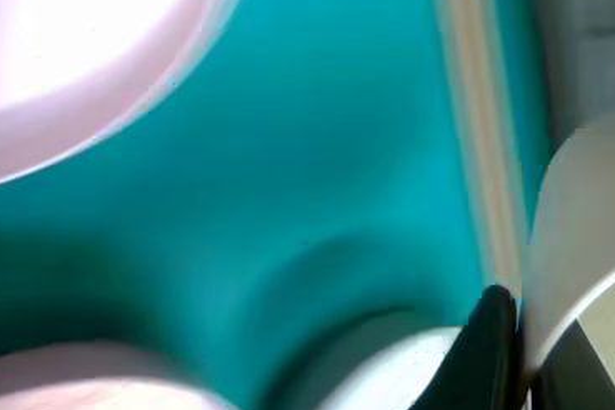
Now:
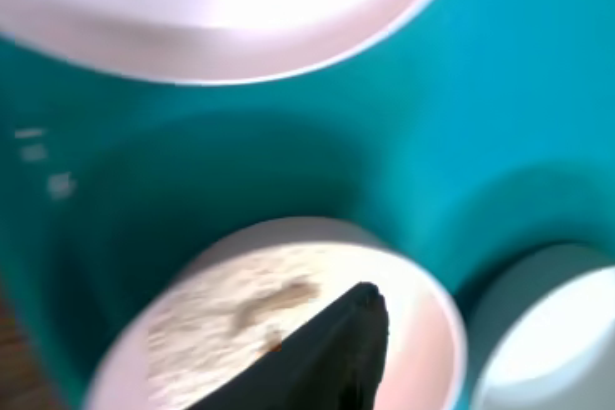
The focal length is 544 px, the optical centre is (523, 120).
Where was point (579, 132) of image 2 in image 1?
[383, 194]
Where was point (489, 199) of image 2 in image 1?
[288, 280]
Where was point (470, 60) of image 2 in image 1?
[245, 137]
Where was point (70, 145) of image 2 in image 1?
out of view
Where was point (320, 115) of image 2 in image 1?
[50, 224]
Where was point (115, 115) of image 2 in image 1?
out of view
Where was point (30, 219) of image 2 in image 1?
out of view
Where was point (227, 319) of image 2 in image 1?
out of view
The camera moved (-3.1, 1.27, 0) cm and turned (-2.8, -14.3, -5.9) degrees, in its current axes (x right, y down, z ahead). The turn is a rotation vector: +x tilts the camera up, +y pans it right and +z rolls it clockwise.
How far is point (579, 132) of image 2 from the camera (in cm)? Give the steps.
Same point in image 1: (383, 194)
Lens distortion: small
With the camera's turn undone = (383, 194) rotated by (2.8, 14.3, 5.9) degrees = (517, 158)
Parallax in x = 517 − 579 = -62 px
Pixels from centre = 517 − 523 = -6 px
Depth = (focal length × move right − pixels from centre × move ahead) ÷ parallax = (544 × (-3.1) − (-6) × 0) ÷ (-62) = (-1686.4 − 0) ÷ (-62) = -1686.4 ÷ (-62) = 27.2 cm
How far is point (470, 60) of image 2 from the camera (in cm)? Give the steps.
Same point in image 1: (245, 137)
Lens distortion: small
With the camera's turn undone = (245, 137) rotated by (2.8, 14.3, 5.9) degrees = (400, 90)
Parallax in x = 400 − 470 = -70 px
Pixels from centre = 400 − 523 = -123 px
Depth = (focal length × move right − pixels from centre × move ahead) ÷ parallax = (544 × (-3.1) − (-123) × 0) ÷ (-70) = (-1686.4 − 0) ÷ (-70) = -1686.4 ÷ (-70) = 24.1 cm
